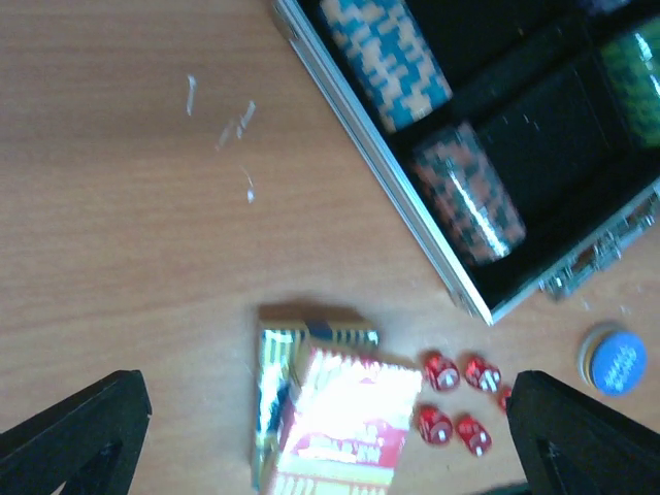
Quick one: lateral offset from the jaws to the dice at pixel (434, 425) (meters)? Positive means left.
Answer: -0.067
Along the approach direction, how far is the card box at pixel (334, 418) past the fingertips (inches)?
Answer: 3.0
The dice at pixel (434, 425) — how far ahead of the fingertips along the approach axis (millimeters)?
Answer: 112
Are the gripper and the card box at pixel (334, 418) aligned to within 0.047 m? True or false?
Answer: False.
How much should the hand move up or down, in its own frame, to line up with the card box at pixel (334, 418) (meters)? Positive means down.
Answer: 0.091
